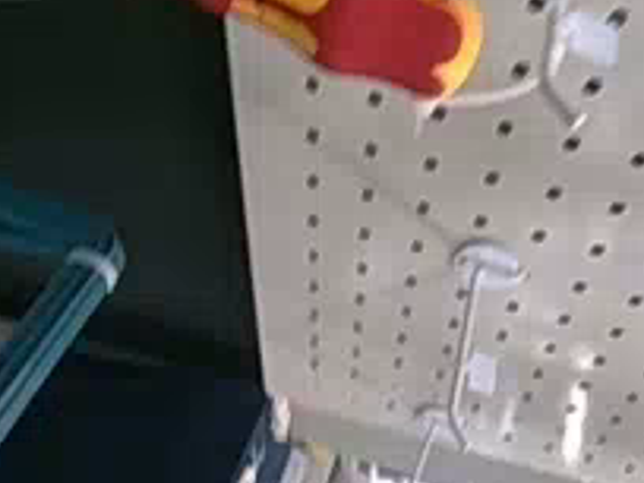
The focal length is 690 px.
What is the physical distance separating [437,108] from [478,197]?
0.164 ft

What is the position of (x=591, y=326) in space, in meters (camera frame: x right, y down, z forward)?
(0.147, 0.047, 0.360)

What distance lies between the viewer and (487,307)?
377 millimetres

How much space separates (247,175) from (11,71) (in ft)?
0.479

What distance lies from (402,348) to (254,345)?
0.469 ft

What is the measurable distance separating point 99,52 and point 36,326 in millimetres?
187

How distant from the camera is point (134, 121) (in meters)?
0.391

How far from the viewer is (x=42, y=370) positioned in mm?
218

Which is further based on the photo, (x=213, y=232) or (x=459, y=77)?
(x=213, y=232)

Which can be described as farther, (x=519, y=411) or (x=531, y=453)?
(x=531, y=453)

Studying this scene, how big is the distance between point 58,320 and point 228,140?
0.572 ft

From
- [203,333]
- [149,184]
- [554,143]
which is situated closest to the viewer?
[554,143]

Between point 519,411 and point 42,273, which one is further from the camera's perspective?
point 42,273

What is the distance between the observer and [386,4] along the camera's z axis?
174 mm

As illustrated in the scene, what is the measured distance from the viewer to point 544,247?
33.0 centimetres

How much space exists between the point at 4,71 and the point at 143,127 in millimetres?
80

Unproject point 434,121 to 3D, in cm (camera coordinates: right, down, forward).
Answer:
(5.0, -5.2, 30.0)

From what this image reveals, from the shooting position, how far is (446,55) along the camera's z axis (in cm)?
17.5

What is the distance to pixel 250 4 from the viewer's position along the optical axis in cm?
18.5

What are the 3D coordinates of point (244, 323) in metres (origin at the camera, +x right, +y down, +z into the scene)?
(-0.056, 0.061, 0.512)

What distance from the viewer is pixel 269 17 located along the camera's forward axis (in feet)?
0.606

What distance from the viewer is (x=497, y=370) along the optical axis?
41.7cm

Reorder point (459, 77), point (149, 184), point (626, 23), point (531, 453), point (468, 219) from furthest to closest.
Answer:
1. point (531, 453)
2. point (149, 184)
3. point (468, 219)
4. point (626, 23)
5. point (459, 77)
